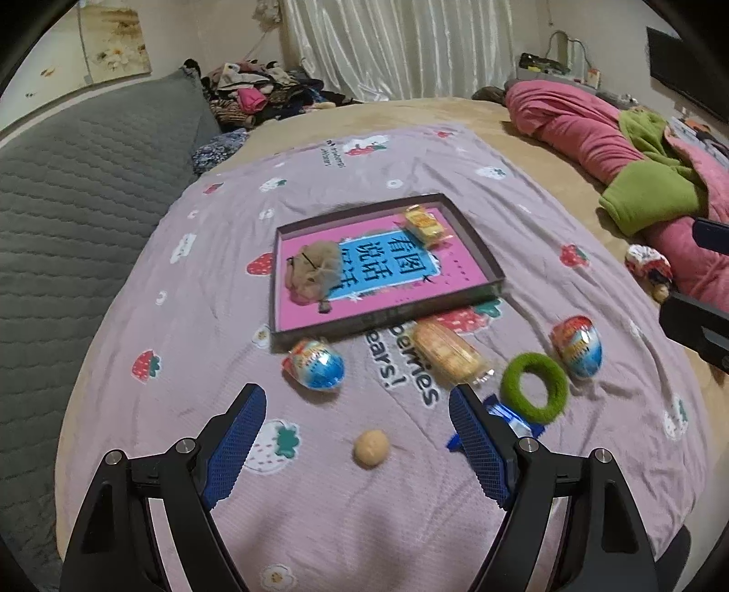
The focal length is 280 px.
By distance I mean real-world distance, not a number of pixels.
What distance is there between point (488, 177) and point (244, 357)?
59.4cm

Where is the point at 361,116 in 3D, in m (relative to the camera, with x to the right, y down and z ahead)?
(0.009, -0.880, 1.044)

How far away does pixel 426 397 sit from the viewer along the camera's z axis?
0.275 meters

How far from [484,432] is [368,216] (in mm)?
452

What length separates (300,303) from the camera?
15.27 inches

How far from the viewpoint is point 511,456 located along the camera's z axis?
0.068 meters

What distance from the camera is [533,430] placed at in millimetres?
209

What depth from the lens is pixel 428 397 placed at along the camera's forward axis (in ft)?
0.905

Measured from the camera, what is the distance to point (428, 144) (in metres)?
0.676

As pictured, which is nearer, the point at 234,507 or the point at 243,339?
the point at 234,507

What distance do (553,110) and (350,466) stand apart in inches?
40.87

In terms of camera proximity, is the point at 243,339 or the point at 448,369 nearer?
the point at 448,369

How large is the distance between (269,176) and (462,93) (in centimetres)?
256.2

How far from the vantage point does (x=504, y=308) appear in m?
0.334

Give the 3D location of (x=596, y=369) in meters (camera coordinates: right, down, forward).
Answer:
(0.251, 0.061, 0.217)

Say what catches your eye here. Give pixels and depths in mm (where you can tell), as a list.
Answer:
- shallow pink tray [474,248]: 397 mm
- green ring [534,386]
- small tan ball [372,448]: 235 mm
- tan pouch [315,269]: 385 mm
- wrapped biscuit pack [449,355]: 274 mm
- grey quilted headboard [68,205]

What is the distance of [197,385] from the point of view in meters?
0.318

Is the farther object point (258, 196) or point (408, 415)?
point (258, 196)
